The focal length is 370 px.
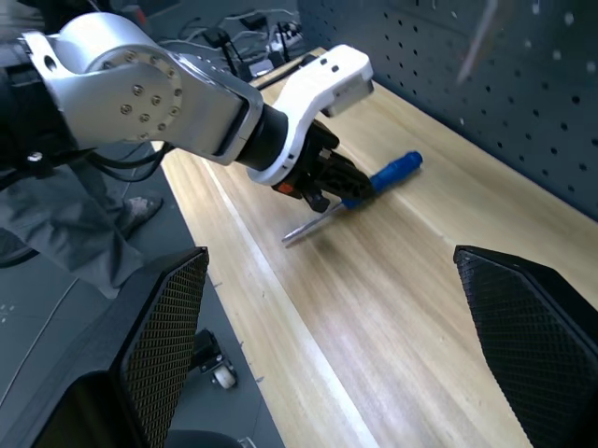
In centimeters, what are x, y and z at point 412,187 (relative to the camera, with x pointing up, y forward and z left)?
(3.5, 35.4, -11.5)

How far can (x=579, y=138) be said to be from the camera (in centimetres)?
26.6

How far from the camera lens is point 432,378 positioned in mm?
253

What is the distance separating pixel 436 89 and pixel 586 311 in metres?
0.367

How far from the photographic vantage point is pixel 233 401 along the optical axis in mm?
982

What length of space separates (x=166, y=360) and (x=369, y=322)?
23.7cm

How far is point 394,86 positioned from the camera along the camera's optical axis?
1.476ft

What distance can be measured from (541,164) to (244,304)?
282 millimetres

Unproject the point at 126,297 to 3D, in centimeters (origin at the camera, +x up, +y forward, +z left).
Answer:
(-1.4, 7.1, 3.2)

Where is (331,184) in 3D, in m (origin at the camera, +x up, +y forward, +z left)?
(0.033, 0.315, -0.032)

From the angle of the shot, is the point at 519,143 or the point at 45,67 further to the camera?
the point at 519,143

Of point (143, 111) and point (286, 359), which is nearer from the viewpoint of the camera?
point (143, 111)

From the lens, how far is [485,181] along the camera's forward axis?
1.106 ft

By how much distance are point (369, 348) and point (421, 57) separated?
295 millimetres

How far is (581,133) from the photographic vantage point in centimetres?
26.3

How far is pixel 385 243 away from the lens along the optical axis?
1.067ft

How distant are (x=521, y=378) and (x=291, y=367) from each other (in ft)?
0.753

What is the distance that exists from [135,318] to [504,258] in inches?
3.12

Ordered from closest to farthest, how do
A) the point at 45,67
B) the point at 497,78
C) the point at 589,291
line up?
the point at 45,67 → the point at 589,291 → the point at 497,78

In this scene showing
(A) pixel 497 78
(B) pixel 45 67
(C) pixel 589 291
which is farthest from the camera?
(A) pixel 497 78

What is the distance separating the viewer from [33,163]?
19.6cm

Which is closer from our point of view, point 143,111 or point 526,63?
point 143,111

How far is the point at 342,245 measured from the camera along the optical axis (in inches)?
13.20
